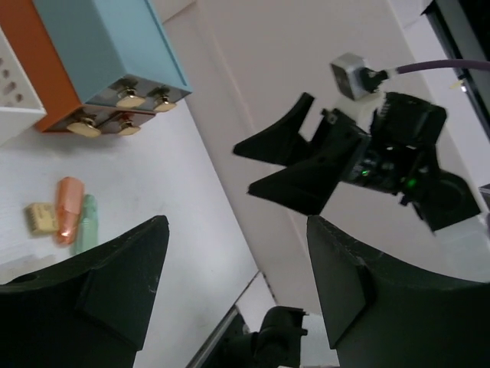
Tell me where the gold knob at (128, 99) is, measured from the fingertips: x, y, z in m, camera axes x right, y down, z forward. (-0.134, -0.120, 0.200)
